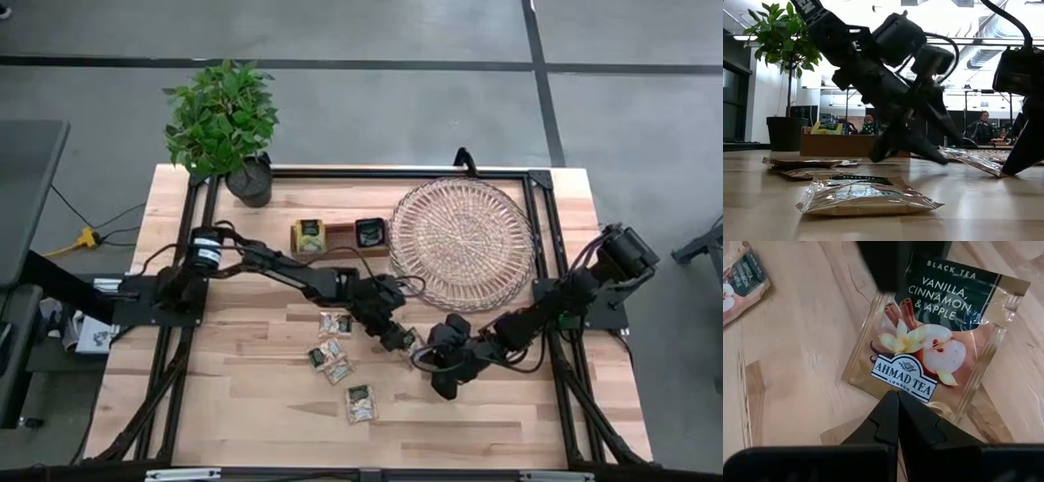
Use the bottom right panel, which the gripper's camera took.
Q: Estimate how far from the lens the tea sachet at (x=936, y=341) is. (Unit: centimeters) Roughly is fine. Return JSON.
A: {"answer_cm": 10}
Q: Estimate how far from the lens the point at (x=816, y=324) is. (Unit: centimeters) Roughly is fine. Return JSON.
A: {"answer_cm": 12}
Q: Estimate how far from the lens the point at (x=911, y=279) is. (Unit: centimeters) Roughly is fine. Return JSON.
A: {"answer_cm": 11}
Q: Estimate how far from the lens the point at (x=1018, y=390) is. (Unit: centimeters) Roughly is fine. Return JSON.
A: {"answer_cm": 9}
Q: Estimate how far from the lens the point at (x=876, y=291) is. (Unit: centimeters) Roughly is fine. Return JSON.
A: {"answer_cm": 11}
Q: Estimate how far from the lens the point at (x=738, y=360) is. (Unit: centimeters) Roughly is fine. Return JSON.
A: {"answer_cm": 13}
